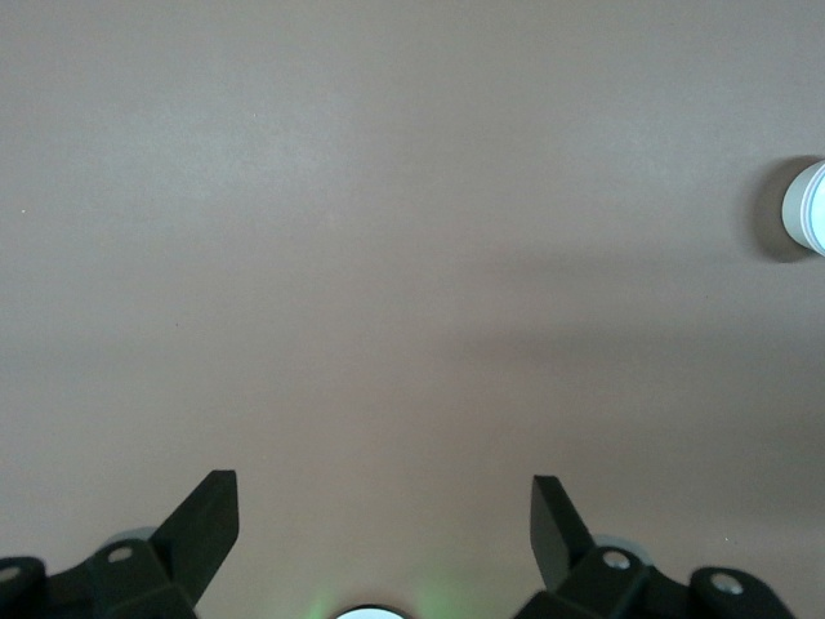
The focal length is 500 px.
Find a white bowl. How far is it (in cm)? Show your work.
Position in the image: (803, 206)
Edges: (803, 170), (803, 245)
Apparent span = 245 - 170 = 75 px
Physical span ≈ 8.0 cm
Depth = focal length × physical span / apparent span = 500 × 8.0 / 75 = 53.3 cm
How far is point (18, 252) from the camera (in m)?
0.568
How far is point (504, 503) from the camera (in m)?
0.633
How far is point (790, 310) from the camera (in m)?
0.588
